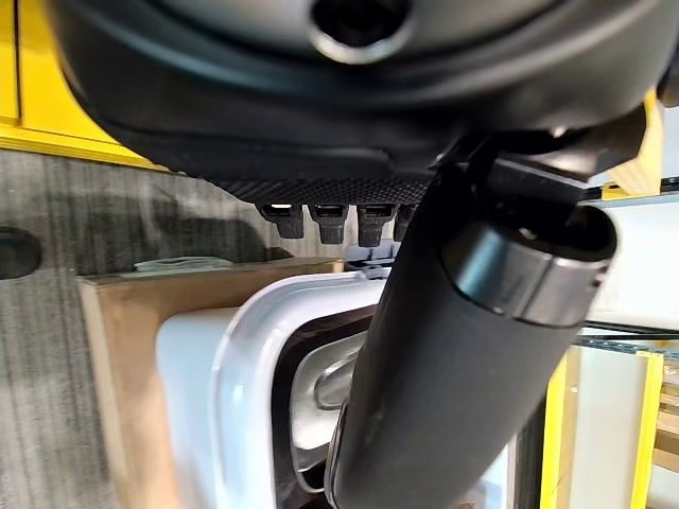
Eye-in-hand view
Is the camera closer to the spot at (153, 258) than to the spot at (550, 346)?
no
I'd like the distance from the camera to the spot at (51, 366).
469 mm
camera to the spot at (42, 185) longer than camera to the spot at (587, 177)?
yes
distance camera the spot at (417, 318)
66 mm
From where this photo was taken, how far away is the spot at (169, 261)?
558 mm
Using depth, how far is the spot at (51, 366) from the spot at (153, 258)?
207 mm
